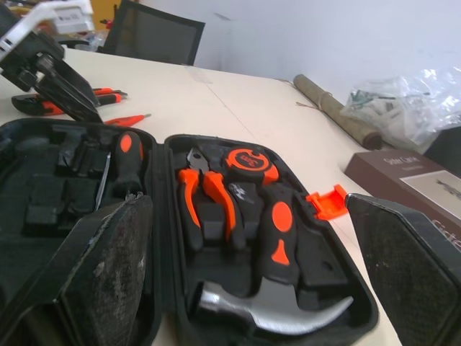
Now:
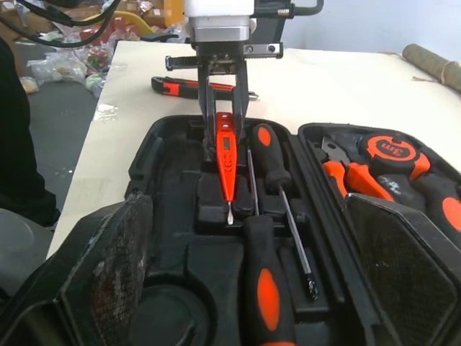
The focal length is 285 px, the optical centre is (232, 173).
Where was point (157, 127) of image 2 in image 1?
[8, 128]
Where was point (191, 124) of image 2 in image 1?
[54, 128]
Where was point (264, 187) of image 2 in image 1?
[112, 190]
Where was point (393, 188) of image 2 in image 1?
[239, 194]
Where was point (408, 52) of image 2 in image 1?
[297, 81]
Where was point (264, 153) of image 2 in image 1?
[121, 158]
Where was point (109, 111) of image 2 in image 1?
out of view
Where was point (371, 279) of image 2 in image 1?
on the gripper
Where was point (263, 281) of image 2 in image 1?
hidden
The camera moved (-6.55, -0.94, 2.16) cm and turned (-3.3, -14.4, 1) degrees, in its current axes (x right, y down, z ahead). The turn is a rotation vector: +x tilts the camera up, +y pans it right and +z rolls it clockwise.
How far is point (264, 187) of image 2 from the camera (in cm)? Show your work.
In image 1: (112, 190)
Lens distortion: small
Without the rotation = (112, 190) rotated by (3.3, 14.4, -1) degrees = (190, 174)
Parallax in x = 190 - 264 = -74 px
Pixels from centre = 190 - 232 = -42 px
Depth = (focal length × move right - pixels from centre × move ahead) / parallax = (285 × (-6.55) - (-42) × 2.16) / (-74) = (-1866.75 - (-90.72)) / (-74) = -1776.03 / (-74) = 24.0 cm
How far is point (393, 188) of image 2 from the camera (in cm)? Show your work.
In image 1: (239, 194)
Lens distortion: small
Without the rotation = (239, 194) rotated by (3.3, 14.4, -1) degrees = (313, 177)
Parallax in x = 313 - 393 = -80 px
Pixels from centre = 313 - 232 = 81 px
Depth = (focal length × move right - pixels from centre × move ahead) / parallax = (285 × (-6.55) - 81 × 2.16) / (-80) = (-1866.75 - 174.96) / (-80) = -2041.71 / (-80) = 25.5 cm
